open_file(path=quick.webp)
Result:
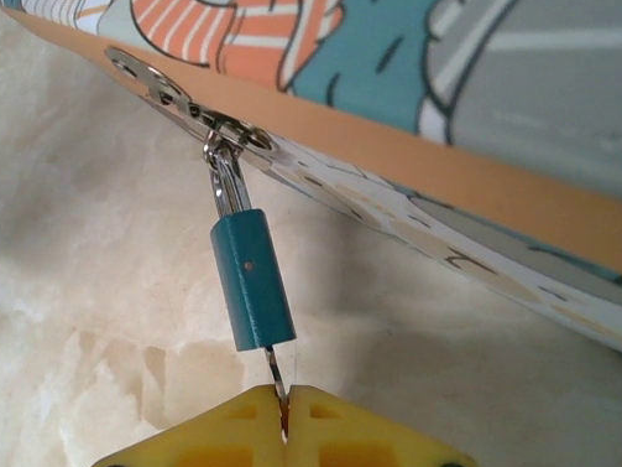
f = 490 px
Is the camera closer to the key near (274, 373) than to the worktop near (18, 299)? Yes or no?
yes
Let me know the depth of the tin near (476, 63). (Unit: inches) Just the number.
1.5
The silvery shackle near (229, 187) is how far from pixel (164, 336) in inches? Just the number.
2.9
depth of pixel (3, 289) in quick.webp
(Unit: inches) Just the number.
8.1
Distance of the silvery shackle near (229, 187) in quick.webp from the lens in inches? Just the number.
3.5
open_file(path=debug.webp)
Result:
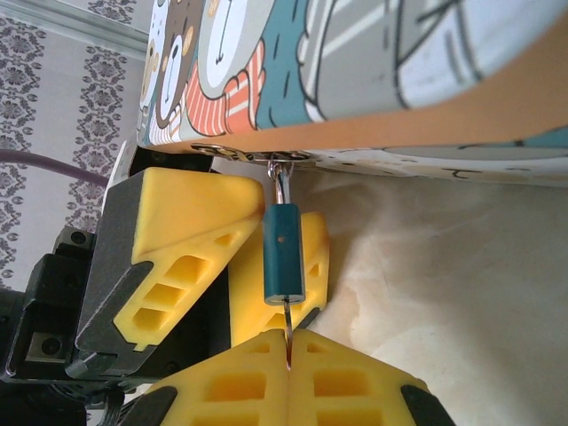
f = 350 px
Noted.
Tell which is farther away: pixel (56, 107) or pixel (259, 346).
pixel (56, 107)
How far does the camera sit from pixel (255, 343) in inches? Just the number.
3.2
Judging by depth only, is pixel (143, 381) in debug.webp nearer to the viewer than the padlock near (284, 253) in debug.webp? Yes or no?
no
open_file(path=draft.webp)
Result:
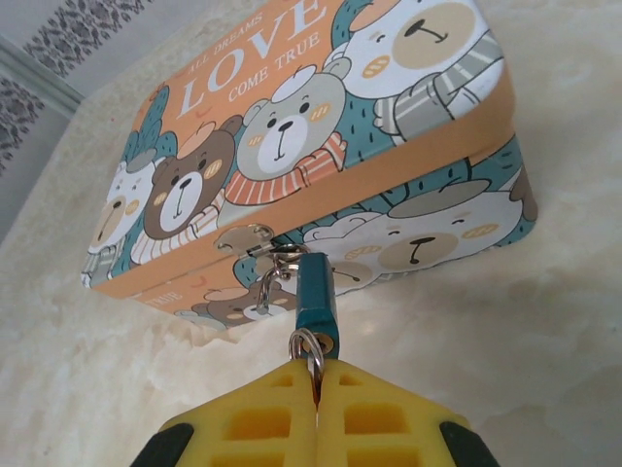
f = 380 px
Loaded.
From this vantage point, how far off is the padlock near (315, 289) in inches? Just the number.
3.9
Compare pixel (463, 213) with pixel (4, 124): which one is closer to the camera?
pixel (463, 213)
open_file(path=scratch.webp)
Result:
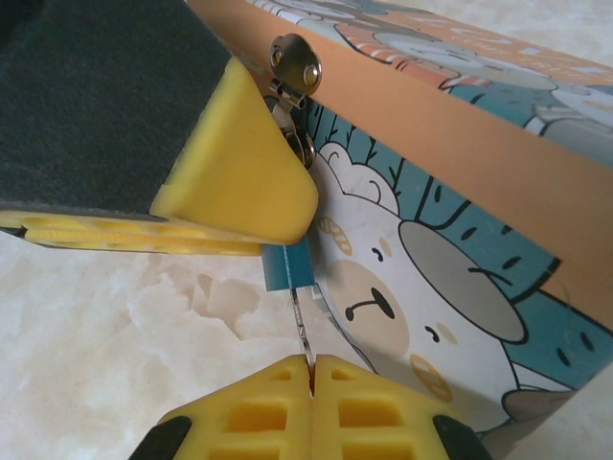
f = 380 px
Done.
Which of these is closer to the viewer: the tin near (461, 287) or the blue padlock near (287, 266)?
tin
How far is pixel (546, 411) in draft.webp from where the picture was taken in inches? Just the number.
4.4
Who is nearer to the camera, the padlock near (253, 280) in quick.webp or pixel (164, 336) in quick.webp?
padlock near (253, 280) in quick.webp
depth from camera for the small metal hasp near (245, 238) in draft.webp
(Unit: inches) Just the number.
5.0
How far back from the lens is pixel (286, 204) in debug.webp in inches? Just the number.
3.9
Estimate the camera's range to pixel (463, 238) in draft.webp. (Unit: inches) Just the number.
5.3
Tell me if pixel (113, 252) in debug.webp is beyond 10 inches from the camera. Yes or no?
no
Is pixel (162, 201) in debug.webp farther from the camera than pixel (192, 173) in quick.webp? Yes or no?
no
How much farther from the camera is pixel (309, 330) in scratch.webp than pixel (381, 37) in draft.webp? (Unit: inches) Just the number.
2.9
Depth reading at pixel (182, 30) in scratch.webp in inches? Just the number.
2.8
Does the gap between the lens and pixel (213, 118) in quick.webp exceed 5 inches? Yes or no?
no
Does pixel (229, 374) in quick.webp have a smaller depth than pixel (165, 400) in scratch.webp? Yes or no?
yes
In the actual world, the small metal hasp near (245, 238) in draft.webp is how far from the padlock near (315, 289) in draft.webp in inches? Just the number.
1.5
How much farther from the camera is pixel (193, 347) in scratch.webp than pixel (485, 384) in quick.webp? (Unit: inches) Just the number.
3.9
